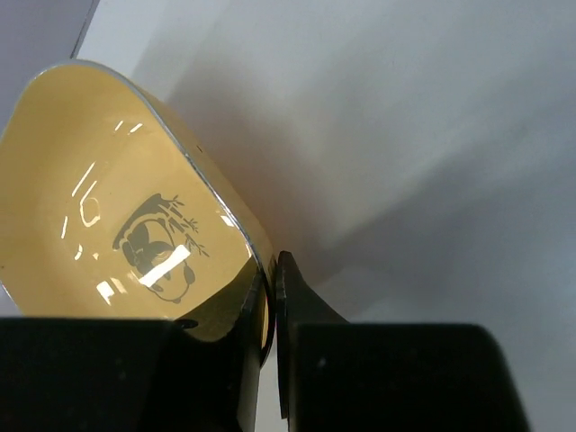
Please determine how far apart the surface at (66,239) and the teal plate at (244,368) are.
Teal plate not visible
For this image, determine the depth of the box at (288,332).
Not found
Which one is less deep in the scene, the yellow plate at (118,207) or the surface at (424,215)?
The surface at (424,215)
